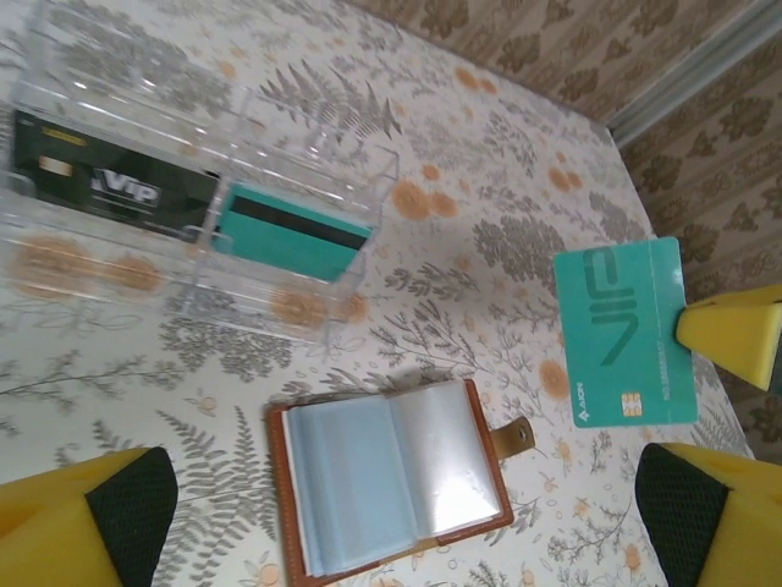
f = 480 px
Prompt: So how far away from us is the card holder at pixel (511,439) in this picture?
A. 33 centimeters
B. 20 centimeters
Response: A

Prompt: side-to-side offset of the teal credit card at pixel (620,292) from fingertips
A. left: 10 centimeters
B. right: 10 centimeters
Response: B

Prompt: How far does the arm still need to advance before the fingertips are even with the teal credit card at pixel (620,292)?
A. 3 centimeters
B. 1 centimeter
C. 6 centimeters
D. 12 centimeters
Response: D

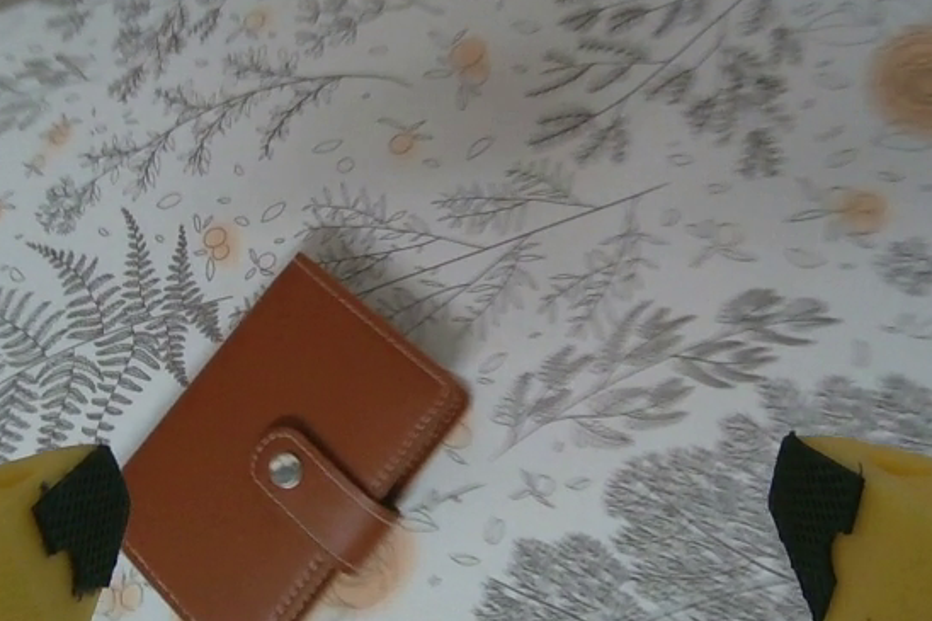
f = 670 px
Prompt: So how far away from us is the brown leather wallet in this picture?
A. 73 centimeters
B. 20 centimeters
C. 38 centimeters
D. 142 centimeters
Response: B

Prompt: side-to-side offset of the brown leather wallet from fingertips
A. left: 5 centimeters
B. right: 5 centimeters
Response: A

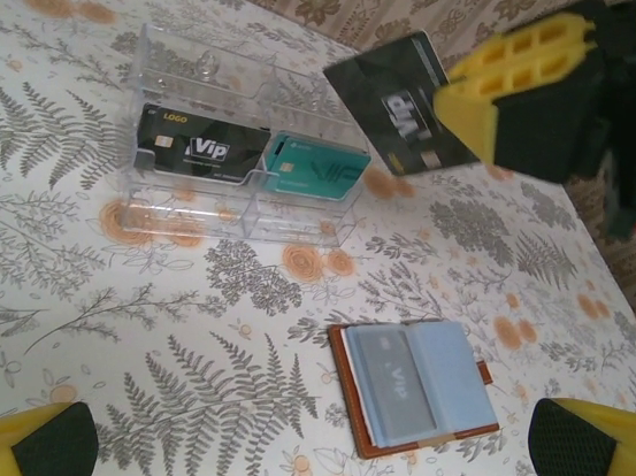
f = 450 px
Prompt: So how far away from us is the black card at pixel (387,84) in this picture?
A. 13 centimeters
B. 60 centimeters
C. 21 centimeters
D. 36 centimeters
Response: C

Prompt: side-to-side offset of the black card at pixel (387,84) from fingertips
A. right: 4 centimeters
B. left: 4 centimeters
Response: A

